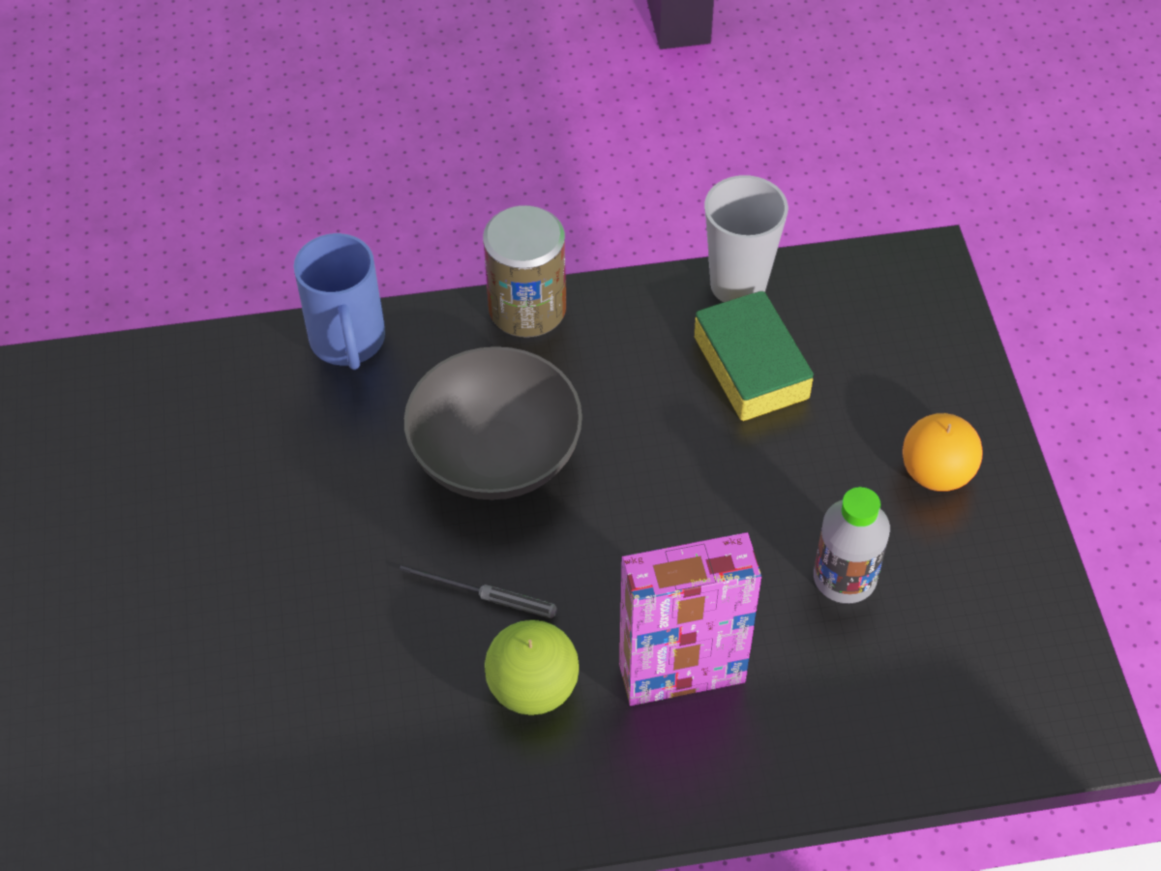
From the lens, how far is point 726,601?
1376mm

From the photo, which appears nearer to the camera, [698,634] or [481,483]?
[698,634]

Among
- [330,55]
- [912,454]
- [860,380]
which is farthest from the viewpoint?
[330,55]

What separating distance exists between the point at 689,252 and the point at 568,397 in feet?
3.478

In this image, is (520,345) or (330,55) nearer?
(520,345)

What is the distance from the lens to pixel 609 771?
57.34 inches

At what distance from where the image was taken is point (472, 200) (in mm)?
2697

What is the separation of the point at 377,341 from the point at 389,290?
0.921 meters

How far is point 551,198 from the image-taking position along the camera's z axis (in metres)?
2.698

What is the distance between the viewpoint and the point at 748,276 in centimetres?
168.3

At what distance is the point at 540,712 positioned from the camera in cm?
145.9

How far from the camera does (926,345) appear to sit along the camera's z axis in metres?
1.699

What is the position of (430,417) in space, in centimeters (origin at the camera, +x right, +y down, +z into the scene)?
(-13.6, -1.6, 162.8)

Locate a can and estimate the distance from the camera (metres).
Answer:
[525, 270], 1.622 metres

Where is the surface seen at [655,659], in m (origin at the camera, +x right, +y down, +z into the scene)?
(0.059, 0.177, 1.430)

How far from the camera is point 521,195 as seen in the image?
2.703 meters

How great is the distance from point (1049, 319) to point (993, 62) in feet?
1.696

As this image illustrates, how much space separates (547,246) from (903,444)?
1.209 feet

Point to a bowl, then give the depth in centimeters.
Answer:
(492, 422), 164.7 centimeters
